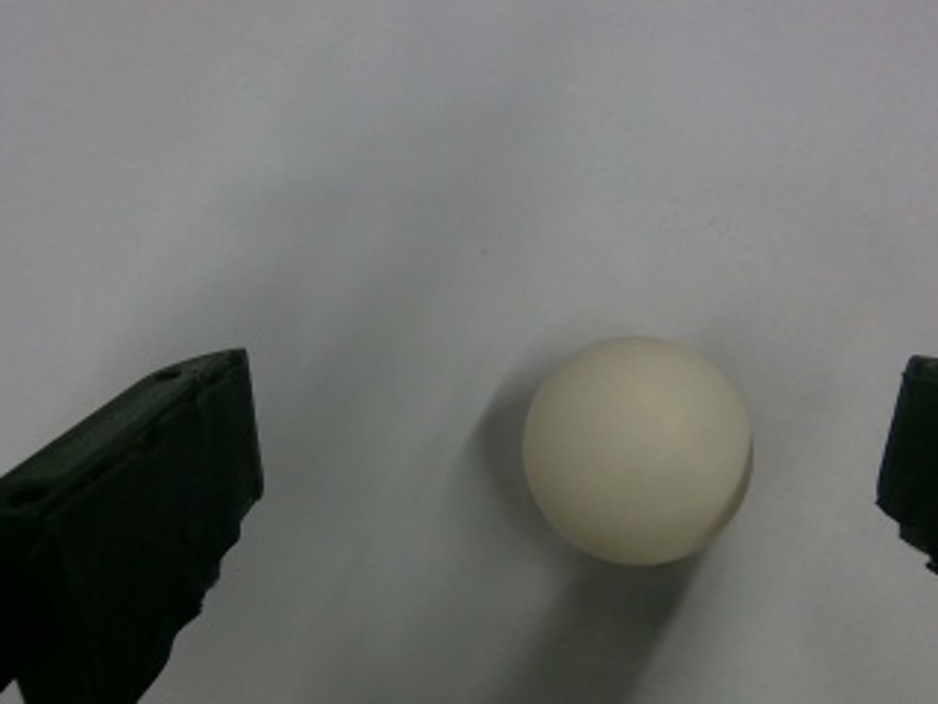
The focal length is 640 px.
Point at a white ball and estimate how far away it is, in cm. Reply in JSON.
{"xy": [637, 432], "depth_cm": 9.8}
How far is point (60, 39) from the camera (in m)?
0.15
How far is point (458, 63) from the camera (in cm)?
15.3
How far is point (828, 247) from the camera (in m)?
0.14
